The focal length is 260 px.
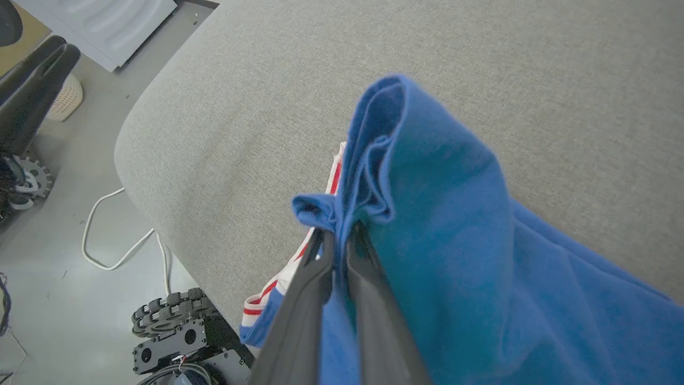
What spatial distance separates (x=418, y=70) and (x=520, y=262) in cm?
17.9

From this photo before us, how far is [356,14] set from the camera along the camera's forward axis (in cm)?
30.3

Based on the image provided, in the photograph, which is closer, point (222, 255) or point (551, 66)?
point (551, 66)

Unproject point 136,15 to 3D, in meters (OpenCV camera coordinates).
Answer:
(-1.008, -0.873, 1.262)

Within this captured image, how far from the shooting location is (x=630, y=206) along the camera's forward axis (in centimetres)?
15.6

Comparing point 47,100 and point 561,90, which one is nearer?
point 47,100

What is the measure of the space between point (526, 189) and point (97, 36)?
1.787m

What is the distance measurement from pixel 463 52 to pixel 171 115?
0.366 meters

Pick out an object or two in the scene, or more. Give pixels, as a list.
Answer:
- white cable (84, 241)
- small basket (67, 96)
- garment (444, 224)

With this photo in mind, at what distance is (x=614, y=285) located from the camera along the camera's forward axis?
0.137 meters

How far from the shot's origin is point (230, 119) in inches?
11.85

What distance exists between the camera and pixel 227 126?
299mm

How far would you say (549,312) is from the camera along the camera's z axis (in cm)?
14.8

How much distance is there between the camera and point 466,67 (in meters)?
0.228

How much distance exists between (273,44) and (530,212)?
0.326 metres

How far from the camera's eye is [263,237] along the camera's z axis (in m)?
0.244

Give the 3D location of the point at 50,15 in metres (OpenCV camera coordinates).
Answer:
(-1.219, -0.741, 1.024)

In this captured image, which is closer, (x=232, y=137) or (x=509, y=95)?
(x=509, y=95)
